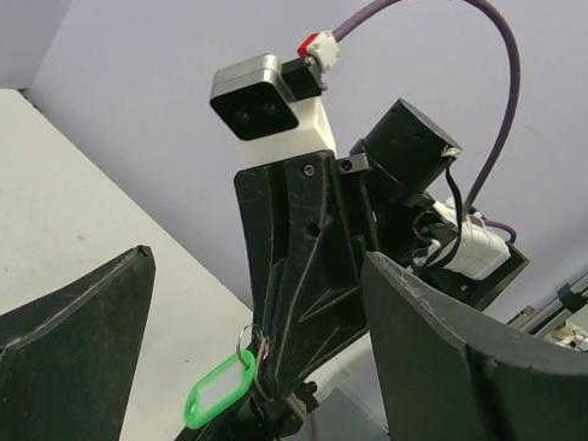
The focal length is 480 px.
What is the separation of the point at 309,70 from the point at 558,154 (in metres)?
0.61

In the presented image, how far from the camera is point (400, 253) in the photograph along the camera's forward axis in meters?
0.36

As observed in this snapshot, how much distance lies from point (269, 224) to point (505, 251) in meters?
0.34

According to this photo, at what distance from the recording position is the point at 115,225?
814 mm

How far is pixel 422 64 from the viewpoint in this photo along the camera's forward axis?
746mm

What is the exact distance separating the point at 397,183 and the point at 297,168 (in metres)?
0.10

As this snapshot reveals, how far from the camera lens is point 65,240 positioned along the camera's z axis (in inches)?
28.05

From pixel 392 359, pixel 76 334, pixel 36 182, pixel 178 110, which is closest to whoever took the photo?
pixel 76 334

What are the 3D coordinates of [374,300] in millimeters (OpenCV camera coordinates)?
(22, 22, 133)

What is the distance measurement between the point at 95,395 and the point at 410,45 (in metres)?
0.75

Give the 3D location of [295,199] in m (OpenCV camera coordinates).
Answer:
(0.001, -0.011, 0.246)

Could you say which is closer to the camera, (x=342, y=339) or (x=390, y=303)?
(x=390, y=303)

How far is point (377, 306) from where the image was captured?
0.13 m

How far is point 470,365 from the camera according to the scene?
69 mm

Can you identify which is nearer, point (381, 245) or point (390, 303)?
point (390, 303)

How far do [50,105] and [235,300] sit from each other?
579mm

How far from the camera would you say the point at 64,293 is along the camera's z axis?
0.10 m

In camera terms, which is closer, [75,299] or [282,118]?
[75,299]

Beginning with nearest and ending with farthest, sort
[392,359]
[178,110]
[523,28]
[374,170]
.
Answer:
[392,359] < [374,170] < [523,28] < [178,110]

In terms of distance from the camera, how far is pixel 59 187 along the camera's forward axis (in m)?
0.79

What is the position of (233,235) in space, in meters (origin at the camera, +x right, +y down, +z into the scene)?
(-0.118, 0.029, 0.918)

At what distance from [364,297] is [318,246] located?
88 millimetres

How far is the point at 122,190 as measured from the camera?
910 mm
